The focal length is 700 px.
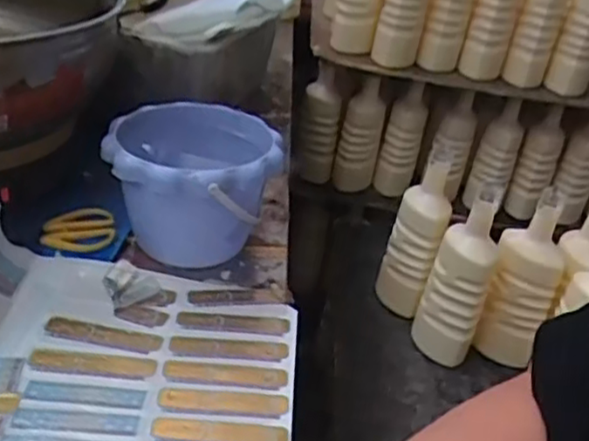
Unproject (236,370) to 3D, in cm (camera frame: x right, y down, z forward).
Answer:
(-4.4, 11.5, 53.3)

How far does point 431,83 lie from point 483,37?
12.4 centimetres

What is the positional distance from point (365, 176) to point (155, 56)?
0.82 m

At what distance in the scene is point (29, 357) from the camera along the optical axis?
1.692 ft

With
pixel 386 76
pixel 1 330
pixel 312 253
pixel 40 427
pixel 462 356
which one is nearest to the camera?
pixel 40 427

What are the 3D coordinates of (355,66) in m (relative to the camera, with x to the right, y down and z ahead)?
(0.111, -0.279, 1.266)

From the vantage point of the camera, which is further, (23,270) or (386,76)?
(386,76)

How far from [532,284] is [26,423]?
2.232ft

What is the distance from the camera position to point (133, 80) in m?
0.74

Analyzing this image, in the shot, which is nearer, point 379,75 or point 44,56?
point 44,56

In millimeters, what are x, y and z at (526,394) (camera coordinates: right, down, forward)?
(124, 93, 374)

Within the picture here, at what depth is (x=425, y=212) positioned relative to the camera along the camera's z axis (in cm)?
98.3

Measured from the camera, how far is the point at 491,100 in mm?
1340

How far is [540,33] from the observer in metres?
1.30

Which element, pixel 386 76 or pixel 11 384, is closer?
pixel 11 384

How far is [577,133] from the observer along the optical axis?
4.484 ft

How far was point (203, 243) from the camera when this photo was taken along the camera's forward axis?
629 mm

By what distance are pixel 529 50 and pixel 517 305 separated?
0.58 meters

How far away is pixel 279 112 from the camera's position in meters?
0.99

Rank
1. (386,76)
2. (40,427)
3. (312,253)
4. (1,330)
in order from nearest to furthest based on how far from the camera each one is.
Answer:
(40,427) < (1,330) < (386,76) < (312,253)

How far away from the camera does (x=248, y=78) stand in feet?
3.17

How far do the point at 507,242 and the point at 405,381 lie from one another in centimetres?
23.1

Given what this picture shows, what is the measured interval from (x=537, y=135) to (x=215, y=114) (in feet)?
3.00
